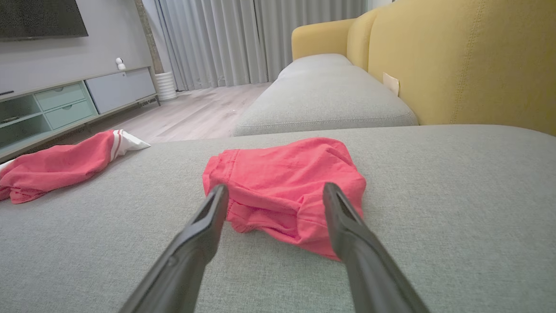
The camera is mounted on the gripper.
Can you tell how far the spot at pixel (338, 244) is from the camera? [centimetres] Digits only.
8.3
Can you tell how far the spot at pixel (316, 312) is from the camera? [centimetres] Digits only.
16.6
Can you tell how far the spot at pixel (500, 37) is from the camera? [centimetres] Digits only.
47.5
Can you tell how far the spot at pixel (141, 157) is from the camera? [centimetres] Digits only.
45.2
